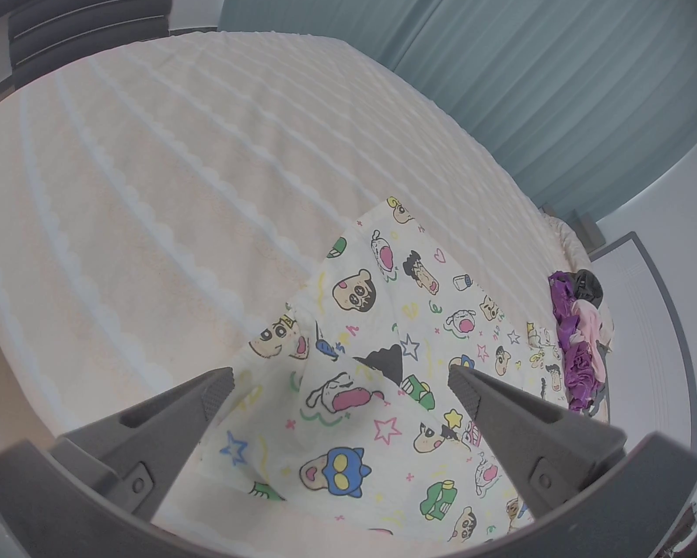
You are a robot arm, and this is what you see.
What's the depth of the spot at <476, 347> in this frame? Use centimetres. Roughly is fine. 28
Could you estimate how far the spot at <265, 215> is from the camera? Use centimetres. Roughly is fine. 21
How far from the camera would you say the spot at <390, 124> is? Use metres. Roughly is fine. 0.46
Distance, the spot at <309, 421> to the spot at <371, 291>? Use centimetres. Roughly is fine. 13
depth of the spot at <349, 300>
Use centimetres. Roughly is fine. 21
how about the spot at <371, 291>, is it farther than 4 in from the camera yep
